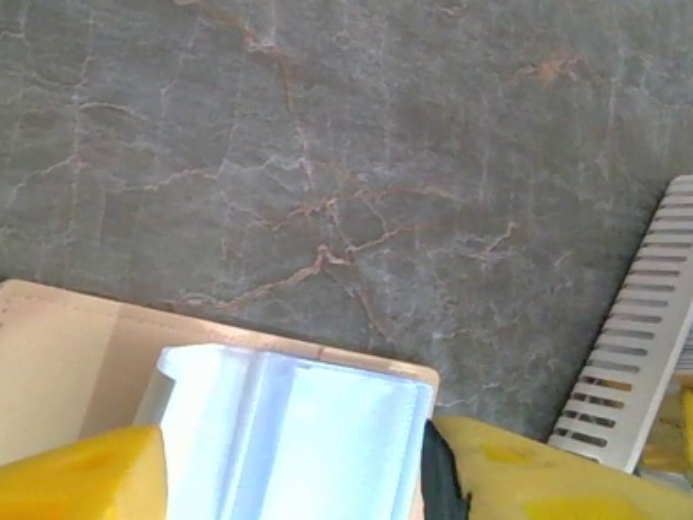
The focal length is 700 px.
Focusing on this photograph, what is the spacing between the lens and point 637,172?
375 mm

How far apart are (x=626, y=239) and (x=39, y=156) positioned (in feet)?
1.00

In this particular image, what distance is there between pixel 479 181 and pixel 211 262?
128mm

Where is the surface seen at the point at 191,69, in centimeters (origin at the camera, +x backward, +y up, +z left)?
(-17.8, 5.0, 4.1)

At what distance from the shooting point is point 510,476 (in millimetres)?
77

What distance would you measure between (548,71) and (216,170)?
0.591ft

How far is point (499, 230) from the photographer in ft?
0.94

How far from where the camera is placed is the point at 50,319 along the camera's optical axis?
0.496 feet

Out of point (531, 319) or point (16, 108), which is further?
point (531, 319)

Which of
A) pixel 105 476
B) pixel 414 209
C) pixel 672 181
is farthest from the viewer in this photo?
pixel 672 181

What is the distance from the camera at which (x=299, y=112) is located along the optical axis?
20.6 cm

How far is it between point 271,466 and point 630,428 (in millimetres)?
170

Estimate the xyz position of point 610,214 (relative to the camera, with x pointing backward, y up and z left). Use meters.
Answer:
(-0.355, 0.023, -0.130)

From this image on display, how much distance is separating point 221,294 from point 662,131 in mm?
300

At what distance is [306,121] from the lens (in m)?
0.21

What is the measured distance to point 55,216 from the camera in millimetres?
156

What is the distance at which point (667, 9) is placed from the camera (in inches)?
15.33

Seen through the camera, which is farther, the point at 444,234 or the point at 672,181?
the point at 672,181

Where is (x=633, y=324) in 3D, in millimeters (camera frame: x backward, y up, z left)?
(-339, -29, -133)

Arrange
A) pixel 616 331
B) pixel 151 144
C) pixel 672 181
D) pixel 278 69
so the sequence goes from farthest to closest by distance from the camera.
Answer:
1. pixel 672 181
2. pixel 616 331
3. pixel 278 69
4. pixel 151 144

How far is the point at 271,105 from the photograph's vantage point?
198 mm
